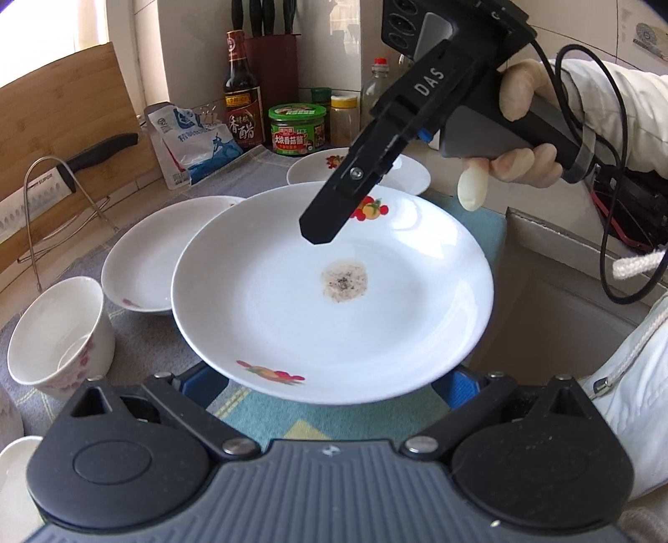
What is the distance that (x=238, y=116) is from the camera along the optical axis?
467mm

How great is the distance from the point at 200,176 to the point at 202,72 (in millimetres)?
234

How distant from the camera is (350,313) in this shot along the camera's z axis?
164 mm

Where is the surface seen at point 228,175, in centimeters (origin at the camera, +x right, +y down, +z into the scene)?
(-16.2, -16.7, 45.4)

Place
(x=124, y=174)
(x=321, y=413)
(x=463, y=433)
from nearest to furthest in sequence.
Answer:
1. (x=463, y=433)
2. (x=321, y=413)
3. (x=124, y=174)

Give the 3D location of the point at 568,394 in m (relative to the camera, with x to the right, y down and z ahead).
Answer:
(0.073, 0.035, 0.071)

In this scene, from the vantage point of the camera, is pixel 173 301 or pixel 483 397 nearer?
pixel 483 397

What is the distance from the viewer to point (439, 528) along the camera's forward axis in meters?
0.037

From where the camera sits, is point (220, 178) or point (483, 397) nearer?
point (483, 397)

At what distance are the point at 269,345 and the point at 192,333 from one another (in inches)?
1.52

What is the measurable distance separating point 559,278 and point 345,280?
1.436 ft

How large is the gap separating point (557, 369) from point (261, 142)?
0.746 meters

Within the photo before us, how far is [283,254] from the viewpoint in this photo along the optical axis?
19.8 centimetres

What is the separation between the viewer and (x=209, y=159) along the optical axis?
0.438 meters

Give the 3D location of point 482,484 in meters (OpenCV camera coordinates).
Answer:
(0.029, 0.038, 0.044)

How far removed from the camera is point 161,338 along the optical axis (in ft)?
0.725

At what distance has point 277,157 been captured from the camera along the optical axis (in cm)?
49.8

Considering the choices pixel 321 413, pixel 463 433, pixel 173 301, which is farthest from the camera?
pixel 321 413

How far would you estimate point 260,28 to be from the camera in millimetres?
460

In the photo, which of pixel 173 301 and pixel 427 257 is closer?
pixel 173 301

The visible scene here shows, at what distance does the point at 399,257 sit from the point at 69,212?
1.330ft

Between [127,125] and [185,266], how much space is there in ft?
1.173

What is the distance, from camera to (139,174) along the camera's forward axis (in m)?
0.368
